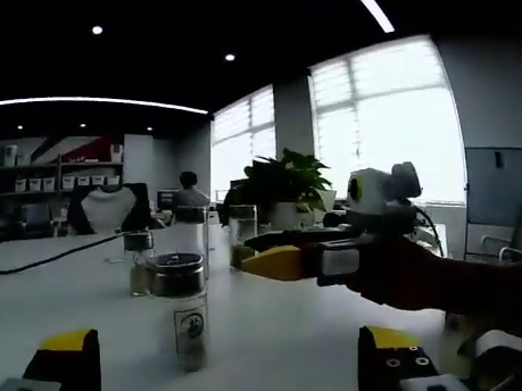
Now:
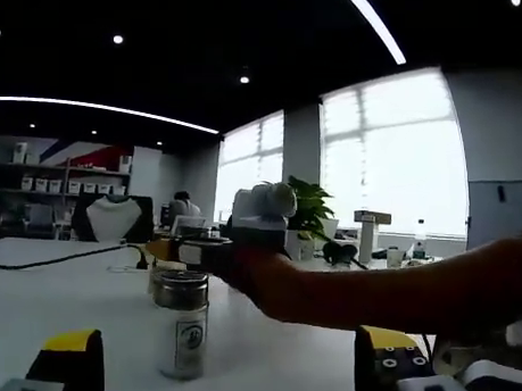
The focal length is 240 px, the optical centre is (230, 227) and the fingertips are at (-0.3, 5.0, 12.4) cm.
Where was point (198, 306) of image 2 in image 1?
[196, 292]
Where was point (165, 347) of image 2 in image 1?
[165, 338]
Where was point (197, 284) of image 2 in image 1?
[192, 268]
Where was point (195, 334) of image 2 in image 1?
[195, 322]
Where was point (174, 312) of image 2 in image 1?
[171, 300]
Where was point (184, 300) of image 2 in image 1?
[181, 287]
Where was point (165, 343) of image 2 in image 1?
[164, 334]
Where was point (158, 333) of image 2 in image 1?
[156, 324]
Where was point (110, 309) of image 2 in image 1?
[108, 303]
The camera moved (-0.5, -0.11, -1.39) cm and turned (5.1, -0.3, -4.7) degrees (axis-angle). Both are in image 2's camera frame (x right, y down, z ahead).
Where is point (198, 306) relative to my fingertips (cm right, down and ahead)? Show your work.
Match in image 1: (196, 292)
Lens distortion: small
Corrected for the turn = (196, 292) rotated by (-5.1, 0.3, 4.7) degrees = (190, 312)
Parallax in x = 190 - 198 = -8 px, too small to triangulate
Depth: about 17.1 cm
Right of the camera: about -2.4 cm
Down from the camera: about 5.9 cm
Offset = (right, down, depth) - fingertips = (-2.4, 5.9, 17.1) - (-0.3, 5.0, 12.4) = (-2.1, 0.9, 4.7) cm
Is that point where the fingertips would close? no
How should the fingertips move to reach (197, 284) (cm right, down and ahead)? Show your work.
Match in image 1: (192, 268)
Lens distortion: small
Corrected for the turn = (192, 268) rotated by (-5.1, 0.3, 4.7) degrees = (188, 287)
Parallax in x = 188 - 197 = -9 px, too small to triangulate
Depth: about 17.1 cm
Right of the camera: about -2.5 cm
Down from the camera: about 4.2 cm
Offset = (right, down, depth) - fingertips = (-2.5, 4.2, 17.1) - (-0.3, 5.0, 12.4) = (-2.2, -0.8, 4.7) cm
Is that point where the fingertips would close? no
